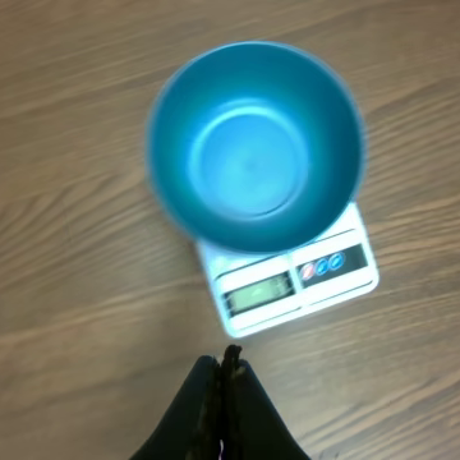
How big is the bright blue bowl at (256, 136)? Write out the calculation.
Actual span ~ 16.8 cm
Opposite edges: (147, 147), (364, 147)
Span in pixels = 364 - 147 = 217 px
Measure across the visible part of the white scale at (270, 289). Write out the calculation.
Actual span ~ 15.6 cm
Opposite edges: (211, 292), (368, 243)
Span in pixels = sqrt((368 - 211)**2 + (292 - 243)**2) = 164 px
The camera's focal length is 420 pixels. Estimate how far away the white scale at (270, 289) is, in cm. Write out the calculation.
Depth = focal length * actual span / span in pixels = 420 * 15.6 / 164 = 40.0 cm
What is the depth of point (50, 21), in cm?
43.1
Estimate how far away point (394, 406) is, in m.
0.40
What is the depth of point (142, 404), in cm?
39.6
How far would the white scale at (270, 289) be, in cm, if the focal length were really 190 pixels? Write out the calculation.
Depth = focal length * actual span / span in pixels = 190 * 15.6 / 164 = 18.1 cm
